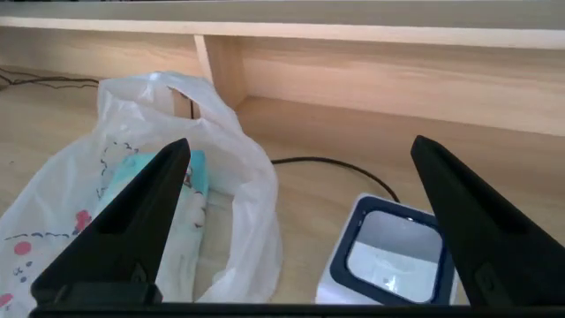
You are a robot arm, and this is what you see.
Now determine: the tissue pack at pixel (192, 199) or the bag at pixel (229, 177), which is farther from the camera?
the bag
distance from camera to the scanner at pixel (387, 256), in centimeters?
23.9 centimeters
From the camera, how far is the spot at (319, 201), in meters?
0.367 meters
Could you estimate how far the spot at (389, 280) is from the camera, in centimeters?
22.4 centimeters
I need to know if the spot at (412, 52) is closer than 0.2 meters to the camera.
no
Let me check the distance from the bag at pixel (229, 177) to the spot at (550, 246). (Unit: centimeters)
32.8 centimeters
